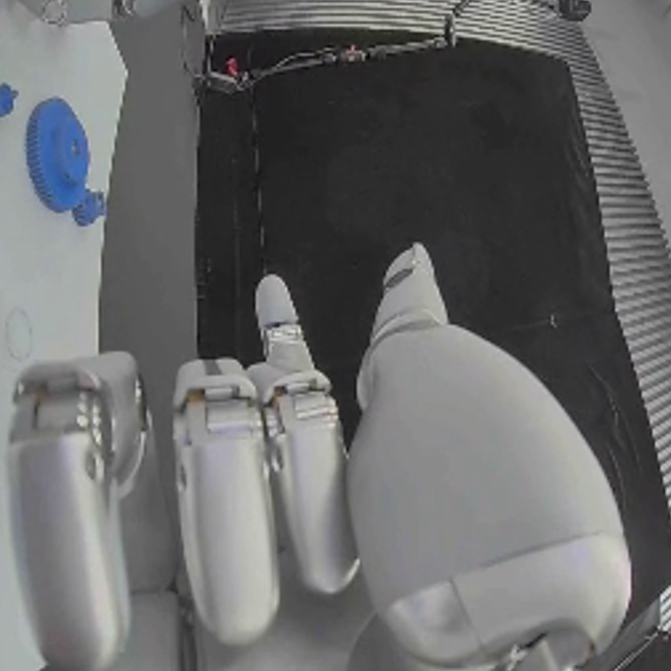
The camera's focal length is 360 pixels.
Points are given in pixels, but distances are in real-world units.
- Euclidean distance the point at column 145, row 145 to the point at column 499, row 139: 1.039 m
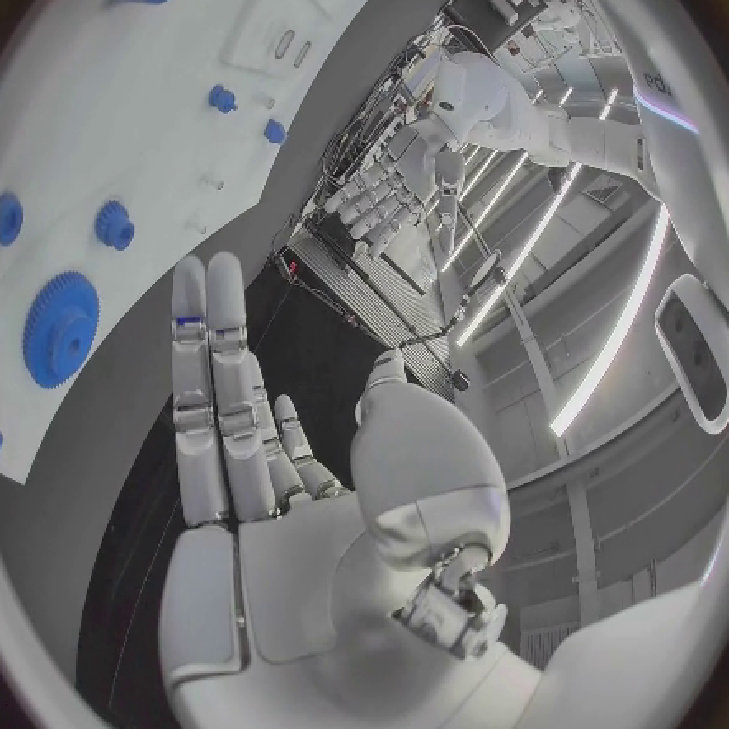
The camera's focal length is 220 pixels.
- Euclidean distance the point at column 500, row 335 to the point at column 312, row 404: 3.454 m
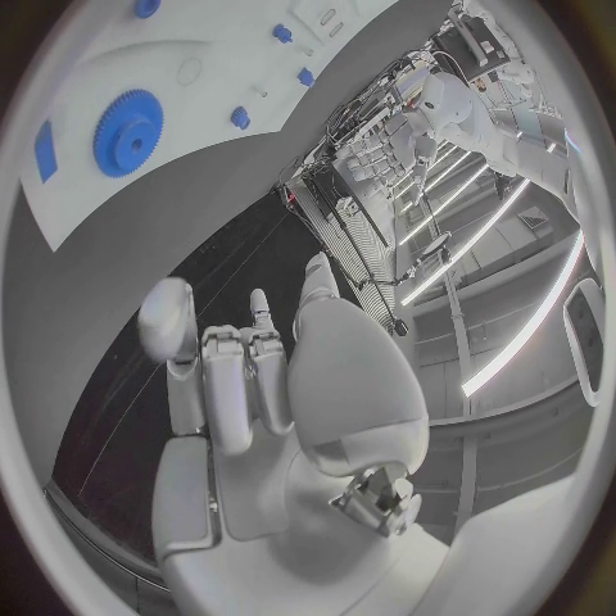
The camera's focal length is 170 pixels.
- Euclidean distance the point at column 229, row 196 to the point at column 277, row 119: 0.193 m
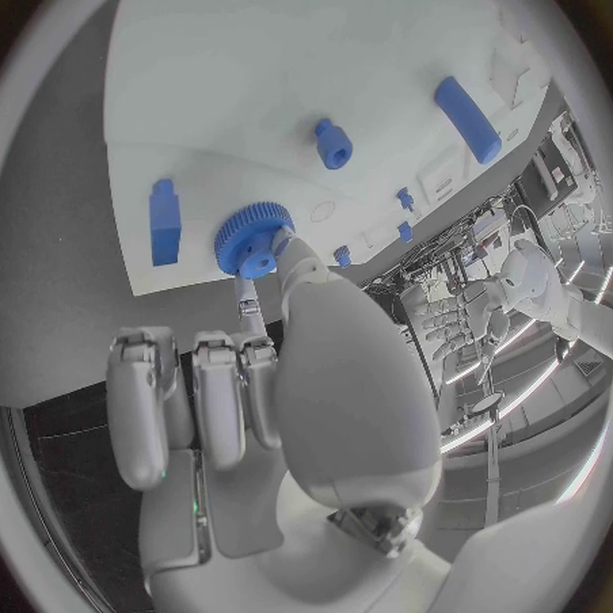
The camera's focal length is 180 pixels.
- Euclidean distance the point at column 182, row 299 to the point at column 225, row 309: 0.089 m
